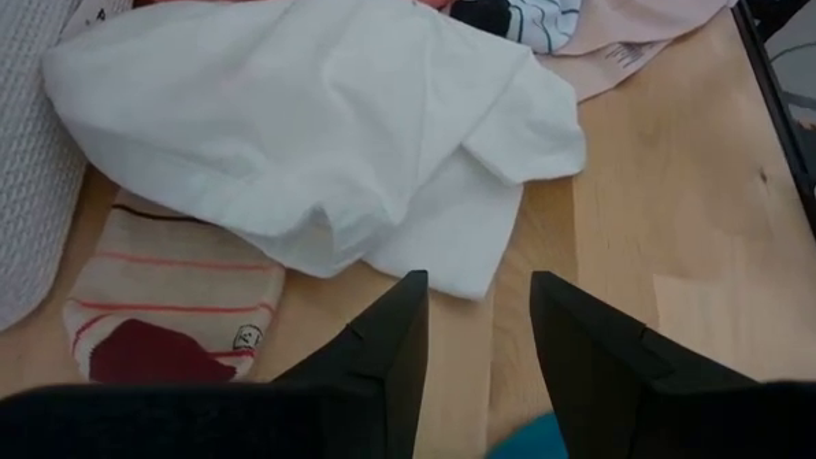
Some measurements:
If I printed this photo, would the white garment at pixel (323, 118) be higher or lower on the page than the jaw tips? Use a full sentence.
The white garment at pixel (323, 118) is higher in the photo.
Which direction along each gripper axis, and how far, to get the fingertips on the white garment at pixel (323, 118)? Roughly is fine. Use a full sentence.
In the end effector's own frame, reaching the white garment at pixel (323, 118) takes a move of 2 inches left, 1 inch up and 3 inches forward.
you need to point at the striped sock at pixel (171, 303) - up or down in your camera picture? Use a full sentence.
In the camera picture, the jaws need to travel toward the striped sock at pixel (171, 303) by going down.
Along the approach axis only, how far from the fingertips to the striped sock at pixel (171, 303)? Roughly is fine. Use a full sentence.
For the fingertips to be even with the striped sock at pixel (171, 303), the arm must advance 2 inches.
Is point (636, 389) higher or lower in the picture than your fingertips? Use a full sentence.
Point (636, 389) is lower in the picture.
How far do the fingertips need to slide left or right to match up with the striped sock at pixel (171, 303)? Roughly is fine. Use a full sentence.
Measured sideways from the fingers, the position of the striped sock at pixel (171, 303) is 5 inches left.
